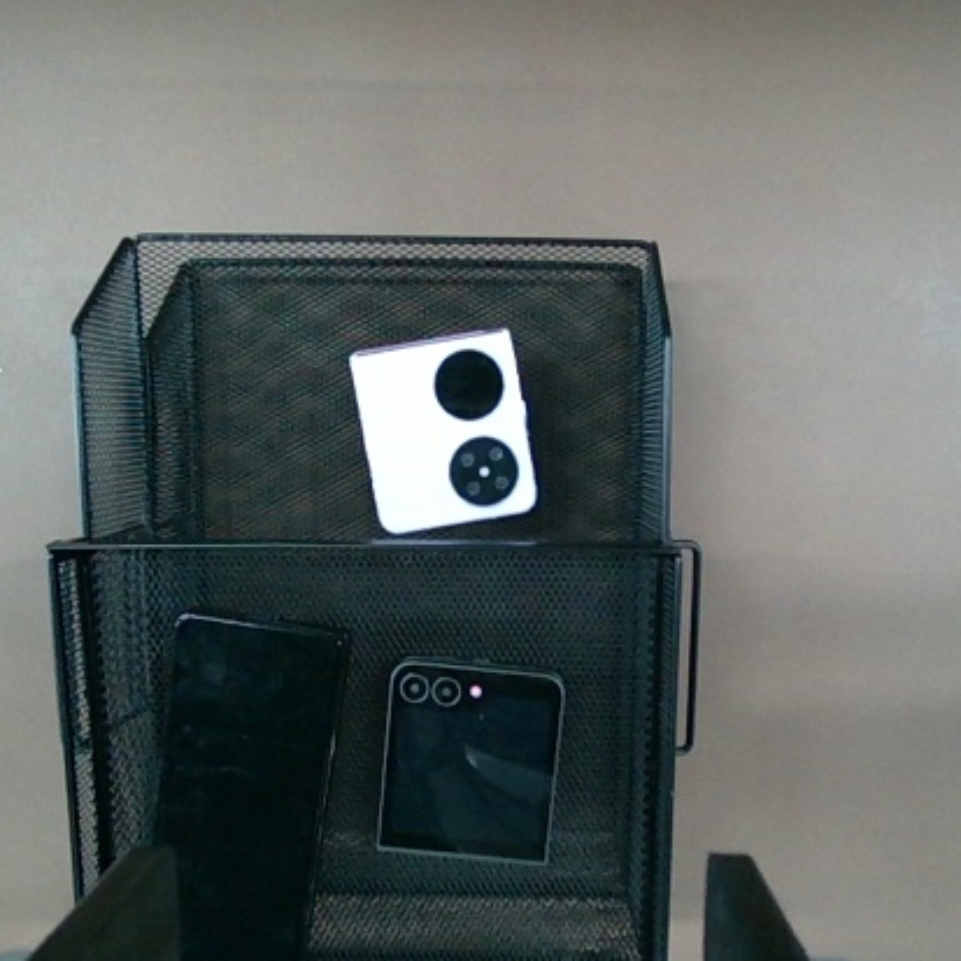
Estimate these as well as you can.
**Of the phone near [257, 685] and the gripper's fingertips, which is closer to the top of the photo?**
The phone near [257, 685].

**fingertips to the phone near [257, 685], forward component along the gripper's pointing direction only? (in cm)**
20.9cm.

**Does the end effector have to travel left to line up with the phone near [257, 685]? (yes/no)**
Yes.

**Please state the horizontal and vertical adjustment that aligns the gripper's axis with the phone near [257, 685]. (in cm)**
Left: 9.1cm / down: 2.1cm.

